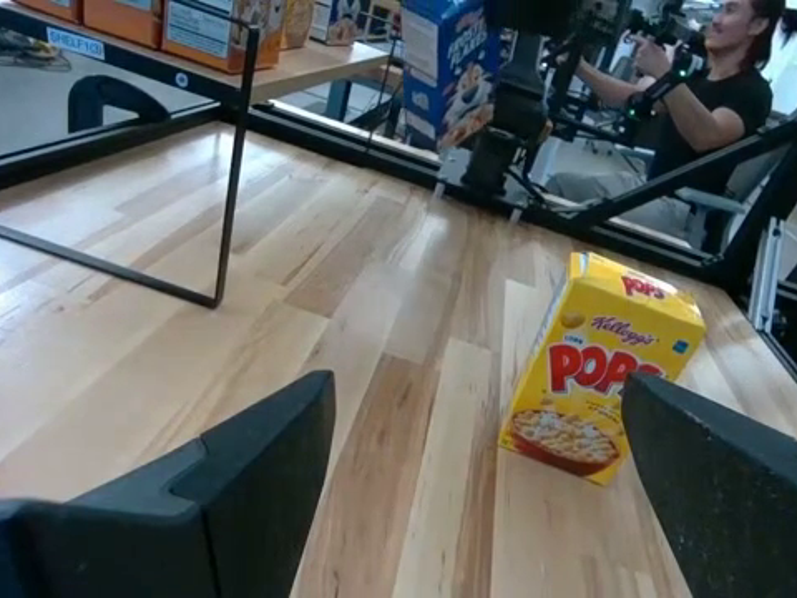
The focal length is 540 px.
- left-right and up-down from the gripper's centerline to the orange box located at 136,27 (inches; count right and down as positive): -7.1, -3.9
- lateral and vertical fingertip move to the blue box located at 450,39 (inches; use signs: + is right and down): -0.1, -4.1
